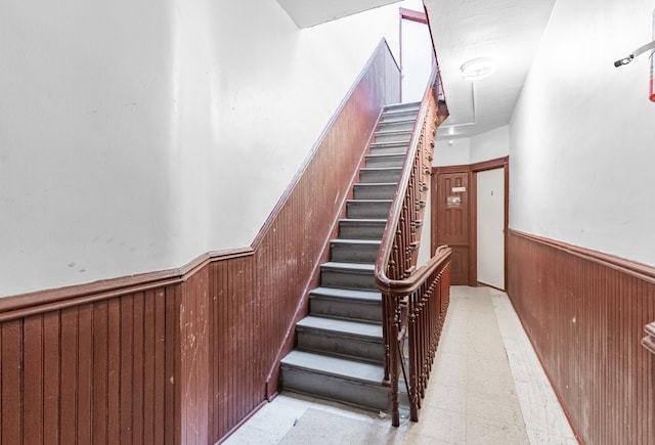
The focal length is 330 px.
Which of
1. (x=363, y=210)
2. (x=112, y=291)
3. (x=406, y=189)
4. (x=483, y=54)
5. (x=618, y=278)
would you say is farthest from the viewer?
(x=363, y=210)

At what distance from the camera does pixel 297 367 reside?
7.18 ft

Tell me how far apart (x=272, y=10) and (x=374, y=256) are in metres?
2.00

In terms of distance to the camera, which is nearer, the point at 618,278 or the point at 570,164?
the point at 618,278

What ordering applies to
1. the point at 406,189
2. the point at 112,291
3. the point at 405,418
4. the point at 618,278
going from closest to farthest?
the point at 112,291 → the point at 618,278 → the point at 405,418 → the point at 406,189

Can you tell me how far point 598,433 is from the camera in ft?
4.91

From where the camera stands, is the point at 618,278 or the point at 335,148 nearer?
the point at 618,278

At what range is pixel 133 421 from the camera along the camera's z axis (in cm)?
112

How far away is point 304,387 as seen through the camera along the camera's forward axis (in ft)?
7.15

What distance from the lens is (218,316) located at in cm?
167

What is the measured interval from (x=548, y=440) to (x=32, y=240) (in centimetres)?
235

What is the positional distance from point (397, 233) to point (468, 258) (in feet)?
12.5

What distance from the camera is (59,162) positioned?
35.5 inches

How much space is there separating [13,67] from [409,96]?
6100 mm

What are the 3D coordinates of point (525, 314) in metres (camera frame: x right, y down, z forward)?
(1.99, 0.93, 3.32)

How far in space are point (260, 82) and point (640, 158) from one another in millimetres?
1846

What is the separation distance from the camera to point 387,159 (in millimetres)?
3930

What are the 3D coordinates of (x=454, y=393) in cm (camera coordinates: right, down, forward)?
(83, 111, 215)

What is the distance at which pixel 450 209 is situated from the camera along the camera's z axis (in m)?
5.52

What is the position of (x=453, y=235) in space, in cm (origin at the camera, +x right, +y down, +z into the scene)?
(210, 22, 550)

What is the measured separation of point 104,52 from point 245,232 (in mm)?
1061

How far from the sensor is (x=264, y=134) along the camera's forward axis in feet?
6.77
